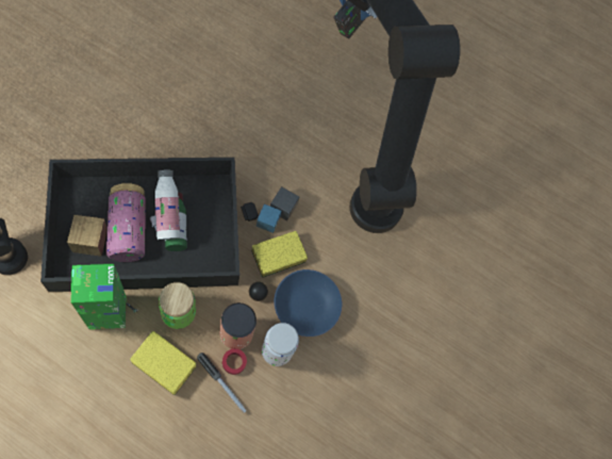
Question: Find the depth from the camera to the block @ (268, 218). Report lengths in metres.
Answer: 1.48 m

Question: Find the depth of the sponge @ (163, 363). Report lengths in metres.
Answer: 1.35 m

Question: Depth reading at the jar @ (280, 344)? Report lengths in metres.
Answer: 1.30 m

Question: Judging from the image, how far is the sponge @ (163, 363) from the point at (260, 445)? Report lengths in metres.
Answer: 0.24 m

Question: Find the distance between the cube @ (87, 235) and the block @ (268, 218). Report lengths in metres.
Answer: 0.37 m

